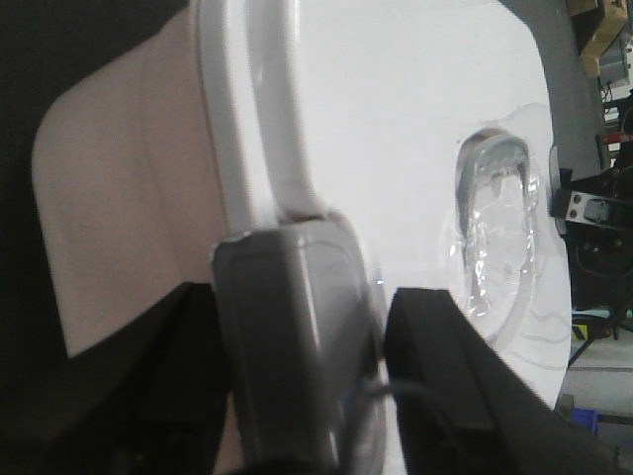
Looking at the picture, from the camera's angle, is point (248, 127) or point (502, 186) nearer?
point (248, 127)

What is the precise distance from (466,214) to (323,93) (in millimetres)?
97

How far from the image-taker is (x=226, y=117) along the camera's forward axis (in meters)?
0.096

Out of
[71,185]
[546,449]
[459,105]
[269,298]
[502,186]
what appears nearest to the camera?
[546,449]

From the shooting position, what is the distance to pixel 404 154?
0.470ft

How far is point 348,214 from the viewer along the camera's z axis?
116 mm

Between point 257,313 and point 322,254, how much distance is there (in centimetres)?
1.7

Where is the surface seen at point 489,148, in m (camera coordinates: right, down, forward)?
(0.073, -0.027, 0.196)

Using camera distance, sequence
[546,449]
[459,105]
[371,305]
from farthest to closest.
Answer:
[459,105] → [371,305] → [546,449]

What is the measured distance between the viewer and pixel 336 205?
0.112m

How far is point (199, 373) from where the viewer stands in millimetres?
85

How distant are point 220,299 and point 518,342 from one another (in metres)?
0.187

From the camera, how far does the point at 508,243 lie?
23.2cm

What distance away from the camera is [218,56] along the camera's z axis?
9.3cm

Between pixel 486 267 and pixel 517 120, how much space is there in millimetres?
81

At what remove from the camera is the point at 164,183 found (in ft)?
0.373

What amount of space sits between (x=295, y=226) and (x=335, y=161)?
2.7cm

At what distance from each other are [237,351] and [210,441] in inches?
0.61

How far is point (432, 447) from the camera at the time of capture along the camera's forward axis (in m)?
0.077

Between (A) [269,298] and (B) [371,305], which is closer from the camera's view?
(A) [269,298]

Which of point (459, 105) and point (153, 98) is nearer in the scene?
point (153, 98)

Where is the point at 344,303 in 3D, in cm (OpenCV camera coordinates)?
(0.8, 1.8, 9.9)

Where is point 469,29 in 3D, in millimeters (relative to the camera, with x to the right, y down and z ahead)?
(63, -72, 190)
